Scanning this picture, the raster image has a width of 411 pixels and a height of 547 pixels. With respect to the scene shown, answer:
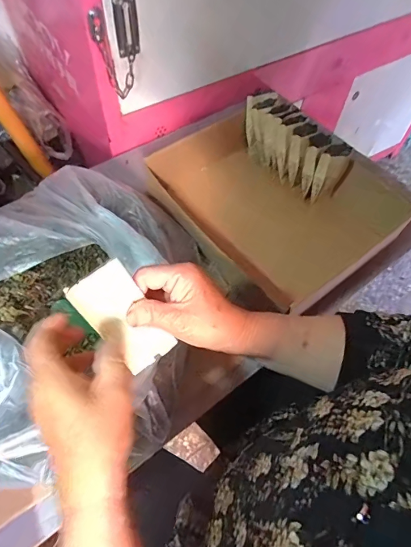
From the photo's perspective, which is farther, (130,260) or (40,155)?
(40,155)

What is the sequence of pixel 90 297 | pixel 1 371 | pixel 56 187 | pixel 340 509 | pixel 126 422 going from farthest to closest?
1. pixel 56 187
2. pixel 1 371
3. pixel 90 297
4. pixel 126 422
5. pixel 340 509

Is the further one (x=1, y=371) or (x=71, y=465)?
(x=1, y=371)

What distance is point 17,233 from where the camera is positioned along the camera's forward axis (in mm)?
451

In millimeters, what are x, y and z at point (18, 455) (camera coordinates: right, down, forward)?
(-172, 167, 350)

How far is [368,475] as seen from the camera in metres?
0.221

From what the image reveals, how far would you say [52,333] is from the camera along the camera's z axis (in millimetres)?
304

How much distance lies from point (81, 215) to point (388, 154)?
1.447 metres

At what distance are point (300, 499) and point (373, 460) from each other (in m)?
0.055

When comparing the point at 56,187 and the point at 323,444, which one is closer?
the point at 323,444

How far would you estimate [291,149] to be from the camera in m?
0.597

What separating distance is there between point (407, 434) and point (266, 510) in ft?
0.366

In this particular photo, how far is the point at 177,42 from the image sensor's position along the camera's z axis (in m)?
0.989

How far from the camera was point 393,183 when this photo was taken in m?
0.650

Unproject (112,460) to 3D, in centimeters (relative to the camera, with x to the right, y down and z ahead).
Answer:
(-6.2, 12.5, 25.5)

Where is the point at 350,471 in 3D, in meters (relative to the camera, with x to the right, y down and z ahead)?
(0.088, 0.120, 0.232)

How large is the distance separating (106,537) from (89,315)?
15.7 cm

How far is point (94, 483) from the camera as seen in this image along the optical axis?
0.801 ft

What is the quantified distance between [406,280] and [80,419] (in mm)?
1252

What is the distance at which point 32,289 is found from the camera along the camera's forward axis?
0.446m

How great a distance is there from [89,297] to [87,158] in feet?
2.442

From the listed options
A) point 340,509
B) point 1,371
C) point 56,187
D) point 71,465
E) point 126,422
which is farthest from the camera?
point 56,187

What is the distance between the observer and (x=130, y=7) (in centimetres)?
53.8
